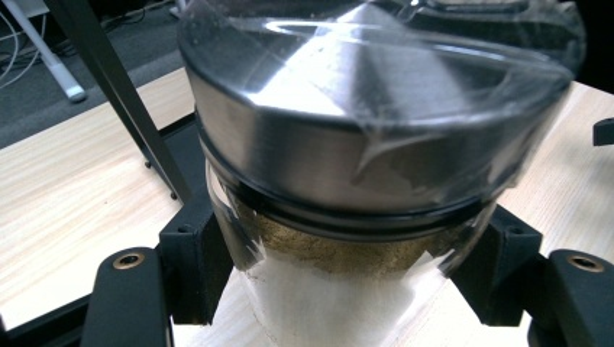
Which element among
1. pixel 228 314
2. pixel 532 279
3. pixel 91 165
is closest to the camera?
pixel 532 279

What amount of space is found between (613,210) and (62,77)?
1.972 meters

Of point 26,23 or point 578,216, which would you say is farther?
point 26,23

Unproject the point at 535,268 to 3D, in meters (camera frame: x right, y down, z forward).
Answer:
(0.051, 0.021, 0.070)

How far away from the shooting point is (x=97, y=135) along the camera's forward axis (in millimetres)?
357

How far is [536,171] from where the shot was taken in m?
0.305

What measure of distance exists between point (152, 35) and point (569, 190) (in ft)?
6.930

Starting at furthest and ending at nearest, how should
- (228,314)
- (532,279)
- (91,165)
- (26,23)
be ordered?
(26,23) → (91,165) → (228,314) → (532,279)

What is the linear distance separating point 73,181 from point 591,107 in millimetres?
568

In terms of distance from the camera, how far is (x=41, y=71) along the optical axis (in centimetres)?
162.1

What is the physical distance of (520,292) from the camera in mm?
72

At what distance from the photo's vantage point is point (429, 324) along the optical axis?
0.727 ft

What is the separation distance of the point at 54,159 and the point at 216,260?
1.169ft

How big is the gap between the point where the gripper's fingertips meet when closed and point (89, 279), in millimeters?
242

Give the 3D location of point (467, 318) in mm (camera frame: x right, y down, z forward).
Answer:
(115, 104, 222)

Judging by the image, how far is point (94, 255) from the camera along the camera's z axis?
262mm

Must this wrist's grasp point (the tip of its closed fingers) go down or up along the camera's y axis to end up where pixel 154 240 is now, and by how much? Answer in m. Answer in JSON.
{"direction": "down", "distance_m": 0.052}

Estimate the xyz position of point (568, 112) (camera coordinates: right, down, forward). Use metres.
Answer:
(0.300, -0.070, 0.355)

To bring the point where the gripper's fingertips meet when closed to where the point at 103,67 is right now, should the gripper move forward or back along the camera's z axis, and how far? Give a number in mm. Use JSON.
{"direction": "forward", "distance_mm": 54}

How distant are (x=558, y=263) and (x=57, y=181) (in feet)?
1.288

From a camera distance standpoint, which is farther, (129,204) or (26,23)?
(26,23)

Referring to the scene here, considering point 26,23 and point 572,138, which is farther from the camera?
point 26,23

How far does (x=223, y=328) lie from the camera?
0.225 meters

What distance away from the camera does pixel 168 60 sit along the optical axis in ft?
5.440

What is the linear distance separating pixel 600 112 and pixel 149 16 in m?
2.336

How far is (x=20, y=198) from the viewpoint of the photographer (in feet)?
0.987

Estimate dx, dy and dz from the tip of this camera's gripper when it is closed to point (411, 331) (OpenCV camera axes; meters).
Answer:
(0.064, 0.105, 0.106)
